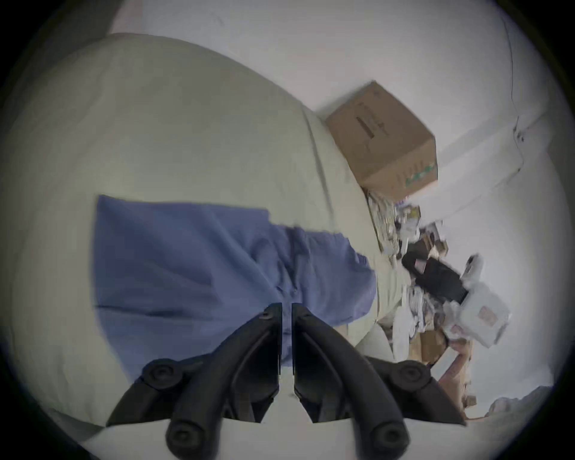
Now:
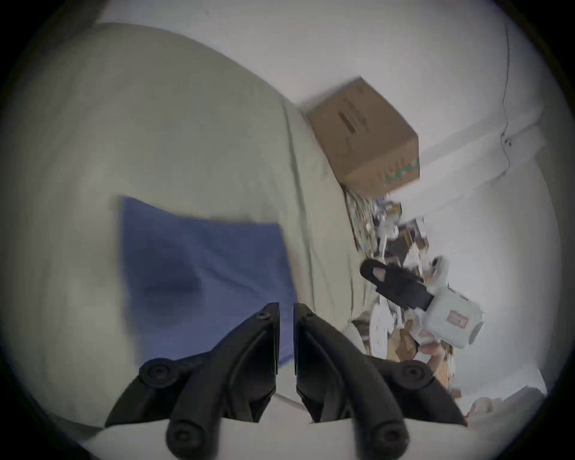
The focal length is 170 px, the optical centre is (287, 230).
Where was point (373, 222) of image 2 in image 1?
[394, 225]
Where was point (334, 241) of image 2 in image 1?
[360, 243]
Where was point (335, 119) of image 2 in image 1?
[353, 124]
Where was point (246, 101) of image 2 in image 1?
[269, 108]
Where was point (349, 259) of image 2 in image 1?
[374, 262]
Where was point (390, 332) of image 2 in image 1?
[411, 335]
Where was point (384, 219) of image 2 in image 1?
[404, 221]
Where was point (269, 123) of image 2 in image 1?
[293, 129]
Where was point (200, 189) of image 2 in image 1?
[237, 190]
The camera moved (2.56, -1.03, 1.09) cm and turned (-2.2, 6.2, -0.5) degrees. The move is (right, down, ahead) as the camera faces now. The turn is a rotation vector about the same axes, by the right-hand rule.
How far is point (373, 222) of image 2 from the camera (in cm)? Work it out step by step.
In image 1: (394, 225)
Lens distortion: too large to triangulate
Depth by eye ≈ 82.7 cm
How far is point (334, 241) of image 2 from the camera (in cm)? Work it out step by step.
In image 1: (360, 243)
Lens distortion: small
Corrected for the turn = (360, 243) rotated by (2.2, -6.2, 0.5) degrees = (339, 237)
Disparity in x = 339 − 334 = 5 px, too small to triangulate
Depth by eye ≈ 50.6 cm
